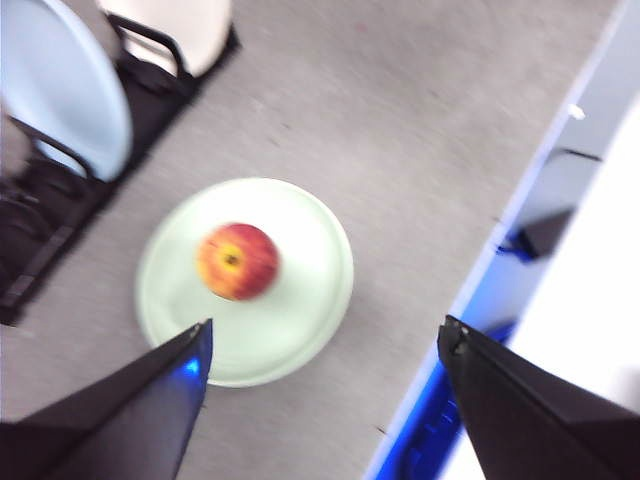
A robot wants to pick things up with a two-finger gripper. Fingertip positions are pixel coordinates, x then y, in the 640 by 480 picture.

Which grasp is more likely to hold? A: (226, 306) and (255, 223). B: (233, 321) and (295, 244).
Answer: A

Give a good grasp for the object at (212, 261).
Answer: [[204, 299], [277, 230]]

